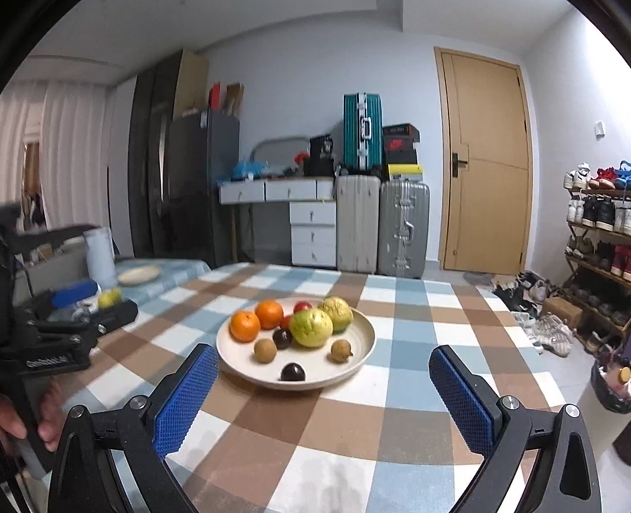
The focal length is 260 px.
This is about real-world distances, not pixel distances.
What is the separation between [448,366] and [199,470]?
19.7 cm

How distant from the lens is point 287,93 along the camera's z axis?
84.46 inches

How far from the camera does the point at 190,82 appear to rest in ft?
6.737

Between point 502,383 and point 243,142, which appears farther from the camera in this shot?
point 243,142

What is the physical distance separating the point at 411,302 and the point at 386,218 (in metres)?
1.373

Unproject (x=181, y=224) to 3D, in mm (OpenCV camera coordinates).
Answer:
(-1261, -320, 2173)

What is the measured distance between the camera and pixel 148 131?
83.12 inches

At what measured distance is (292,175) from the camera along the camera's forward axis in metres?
2.092

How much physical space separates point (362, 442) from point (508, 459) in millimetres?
173

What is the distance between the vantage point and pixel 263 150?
2.289 m

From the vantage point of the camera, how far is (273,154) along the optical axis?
2275 mm

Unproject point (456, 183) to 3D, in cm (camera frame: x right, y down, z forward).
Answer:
(125.1, -68.1, 198.5)

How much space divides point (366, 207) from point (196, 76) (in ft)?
7.871

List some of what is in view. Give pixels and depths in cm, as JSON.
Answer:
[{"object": "empty cream plate", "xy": [139, 275], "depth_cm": 84.6}]

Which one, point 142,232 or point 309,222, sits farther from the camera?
point 142,232

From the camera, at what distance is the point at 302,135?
222.2 cm

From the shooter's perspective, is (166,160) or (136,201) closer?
(166,160)

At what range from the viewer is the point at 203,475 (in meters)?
0.129
